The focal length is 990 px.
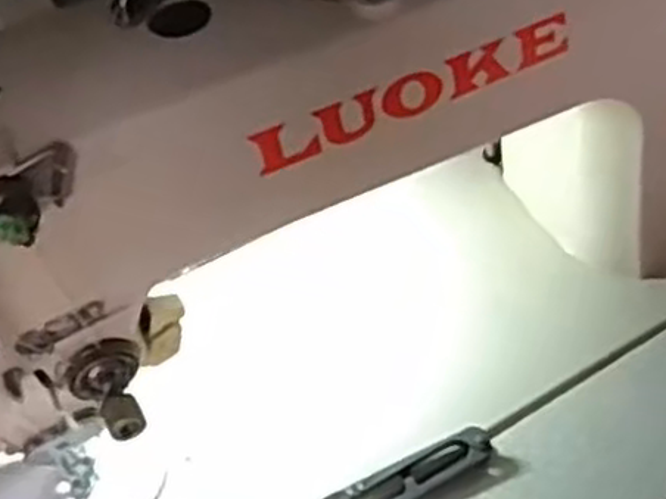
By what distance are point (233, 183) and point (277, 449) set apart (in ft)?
0.607

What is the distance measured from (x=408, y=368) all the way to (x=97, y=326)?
0.181 meters

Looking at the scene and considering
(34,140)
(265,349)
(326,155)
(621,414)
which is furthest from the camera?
(265,349)

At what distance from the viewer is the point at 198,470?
0.490 m

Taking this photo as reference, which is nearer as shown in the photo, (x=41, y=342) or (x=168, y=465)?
(x=41, y=342)

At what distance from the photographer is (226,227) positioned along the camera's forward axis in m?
0.361

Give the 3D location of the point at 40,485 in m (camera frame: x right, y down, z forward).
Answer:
(-0.128, 0.105, 0.482)

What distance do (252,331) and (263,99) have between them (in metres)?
0.209

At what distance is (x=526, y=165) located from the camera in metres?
0.535

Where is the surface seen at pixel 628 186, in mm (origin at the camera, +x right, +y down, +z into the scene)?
(141, -30, 457)

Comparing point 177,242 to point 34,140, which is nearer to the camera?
point 34,140

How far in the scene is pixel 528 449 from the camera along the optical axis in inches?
18.08

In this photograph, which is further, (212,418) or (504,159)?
(504,159)

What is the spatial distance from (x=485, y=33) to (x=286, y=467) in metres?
0.238

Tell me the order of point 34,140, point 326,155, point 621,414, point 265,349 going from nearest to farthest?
point 34,140, point 326,155, point 621,414, point 265,349

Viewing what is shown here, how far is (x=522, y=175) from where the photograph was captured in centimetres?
54.5

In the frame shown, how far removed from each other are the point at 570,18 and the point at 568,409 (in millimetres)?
196

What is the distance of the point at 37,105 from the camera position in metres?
0.330

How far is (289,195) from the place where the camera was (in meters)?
0.362

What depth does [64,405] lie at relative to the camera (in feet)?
1.272

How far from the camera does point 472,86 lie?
0.363m

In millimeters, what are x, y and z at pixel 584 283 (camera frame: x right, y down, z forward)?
(133, 18, 511)

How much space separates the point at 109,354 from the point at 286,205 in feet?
0.270
